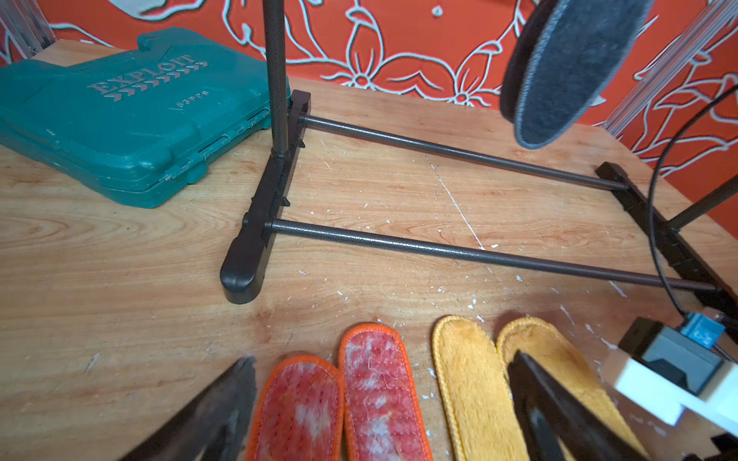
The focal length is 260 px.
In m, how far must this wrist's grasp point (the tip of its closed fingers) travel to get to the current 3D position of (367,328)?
0.125

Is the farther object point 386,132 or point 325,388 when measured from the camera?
point 386,132

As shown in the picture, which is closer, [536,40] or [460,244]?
[536,40]

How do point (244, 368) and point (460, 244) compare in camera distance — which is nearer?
point (244, 368)

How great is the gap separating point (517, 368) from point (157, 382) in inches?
8.36

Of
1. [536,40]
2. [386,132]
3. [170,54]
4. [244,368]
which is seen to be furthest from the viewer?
[386,132]

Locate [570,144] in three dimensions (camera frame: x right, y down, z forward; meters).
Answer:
(0.427, -0.160, 0.561)

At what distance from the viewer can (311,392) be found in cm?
17.8

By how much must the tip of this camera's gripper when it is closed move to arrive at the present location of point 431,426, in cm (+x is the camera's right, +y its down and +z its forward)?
(4.2, 8.9, 9.4)

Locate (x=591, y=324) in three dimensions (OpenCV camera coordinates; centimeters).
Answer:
(23.1, 10.1, 27.4)

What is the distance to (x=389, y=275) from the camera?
0.258 meters

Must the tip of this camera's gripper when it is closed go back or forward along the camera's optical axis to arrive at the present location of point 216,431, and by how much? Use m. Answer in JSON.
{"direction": "back", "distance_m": 0.017}

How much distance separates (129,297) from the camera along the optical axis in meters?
0.195

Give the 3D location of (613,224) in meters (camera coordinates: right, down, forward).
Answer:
(0.376, 0.003, 0.405)

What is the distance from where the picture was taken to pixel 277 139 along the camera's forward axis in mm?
274

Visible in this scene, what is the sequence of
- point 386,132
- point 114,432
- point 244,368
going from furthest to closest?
point 386,132 → point 114,432 → point 244,368

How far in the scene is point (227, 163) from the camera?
302 millimetres

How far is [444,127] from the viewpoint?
1.562 feet

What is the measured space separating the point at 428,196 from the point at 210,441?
1.024 ft

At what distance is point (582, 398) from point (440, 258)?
161mm

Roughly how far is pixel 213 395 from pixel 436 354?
184 millimetres

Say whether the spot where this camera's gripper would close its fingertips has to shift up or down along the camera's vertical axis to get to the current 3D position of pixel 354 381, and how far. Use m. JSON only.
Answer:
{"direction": "down", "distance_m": 0.059}

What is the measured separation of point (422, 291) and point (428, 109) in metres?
0.374

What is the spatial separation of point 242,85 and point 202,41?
0.383 feet

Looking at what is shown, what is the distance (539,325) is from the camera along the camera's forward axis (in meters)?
0.256

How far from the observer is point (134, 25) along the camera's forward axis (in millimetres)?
384

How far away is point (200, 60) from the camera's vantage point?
1.063ft
